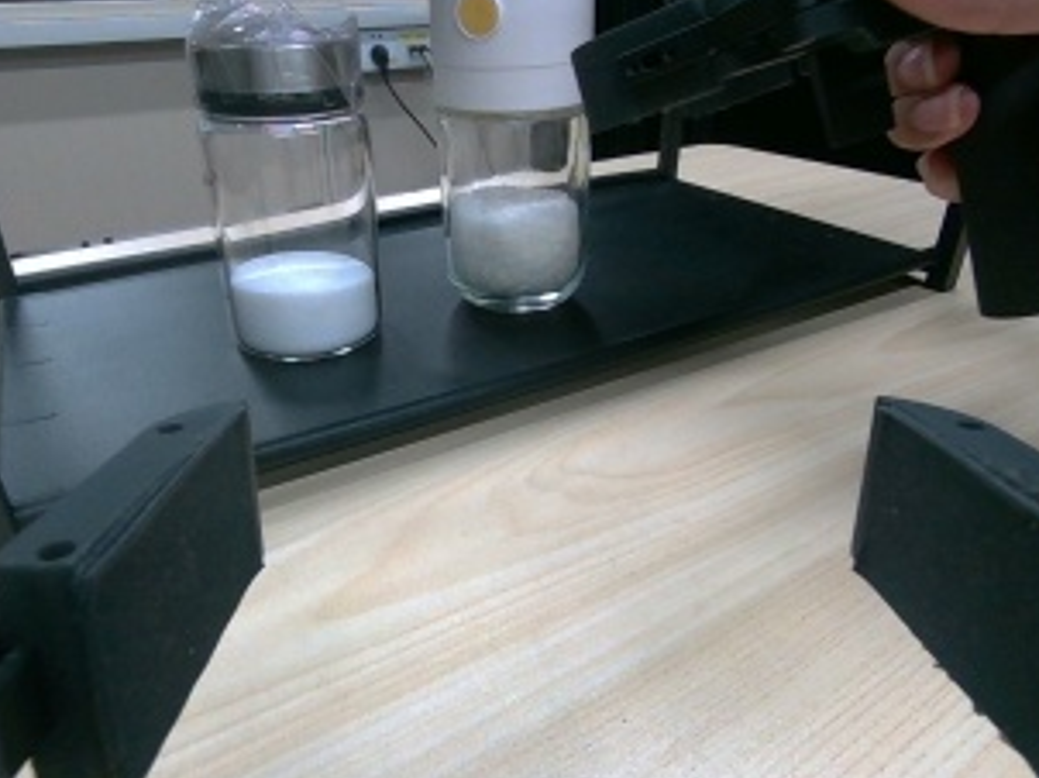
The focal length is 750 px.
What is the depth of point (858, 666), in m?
0.162
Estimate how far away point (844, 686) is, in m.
0.157
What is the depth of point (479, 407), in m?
0.247
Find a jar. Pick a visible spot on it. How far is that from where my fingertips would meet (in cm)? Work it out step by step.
Where the fingertips would meet: pixel (562, 432), depth: about 11.4 cm
Jar: pixel (273, 53), depth: about 22.4 cm
Forward = object depth - fingertip depth = 22.4 - 11.4 = 11.0 cm
Right of the fingertips: about -7.7 cm
Down from the fingertips: about -10.6 cm
Straight-line distance = sqrt(forward^2 + right^2 + down^2) = sqrt(11.0^2 + (-7.7)^2 + (-10.6)^2) = 17.1 cm
